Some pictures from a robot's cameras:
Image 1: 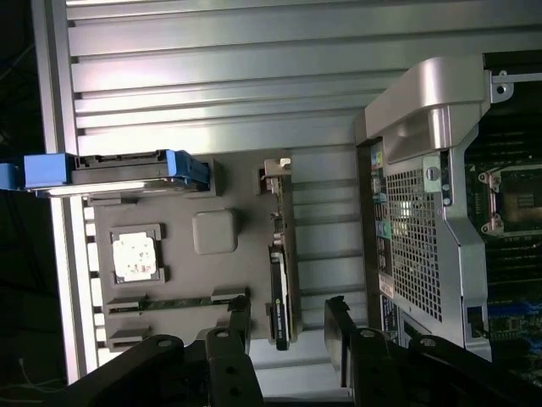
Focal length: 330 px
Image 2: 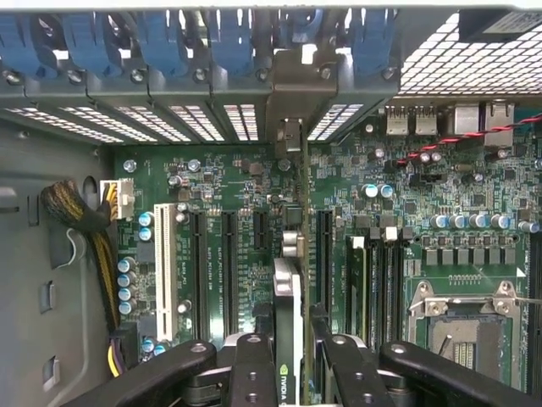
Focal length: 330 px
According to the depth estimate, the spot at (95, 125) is 150 millimeters from the camera.
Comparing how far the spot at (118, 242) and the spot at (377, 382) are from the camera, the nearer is the spot at (377, 382).
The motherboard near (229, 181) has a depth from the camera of 217 millimeters.
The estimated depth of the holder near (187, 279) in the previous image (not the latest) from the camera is 366 millimeters.
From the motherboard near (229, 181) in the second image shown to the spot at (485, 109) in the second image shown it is 156 millimeters.
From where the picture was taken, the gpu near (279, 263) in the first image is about 291 millimeters away.
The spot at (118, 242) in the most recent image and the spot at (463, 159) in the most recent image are 234 millimeters apart.
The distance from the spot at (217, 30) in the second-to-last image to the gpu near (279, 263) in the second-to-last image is 264 millimeters.
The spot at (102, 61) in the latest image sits 97 millimeters from the camera.
